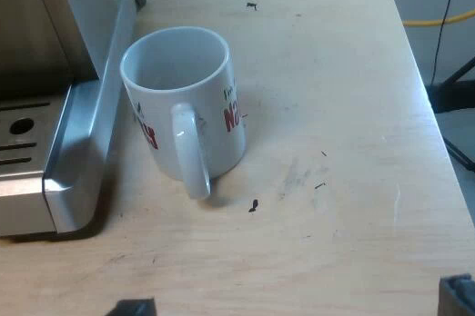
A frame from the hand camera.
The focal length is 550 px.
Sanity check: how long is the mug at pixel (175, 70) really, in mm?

It measures roughly 121 millimeters.

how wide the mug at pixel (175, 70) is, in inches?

I'd put it at 3.0 inches.

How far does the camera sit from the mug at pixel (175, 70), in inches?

The mug at pixel (175, 70) sits about 17.9 inches away.

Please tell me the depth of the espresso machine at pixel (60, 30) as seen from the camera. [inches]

About 17.3 inches from the camera.

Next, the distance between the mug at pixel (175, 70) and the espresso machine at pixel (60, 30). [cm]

Approximately 9.2 centimeters.

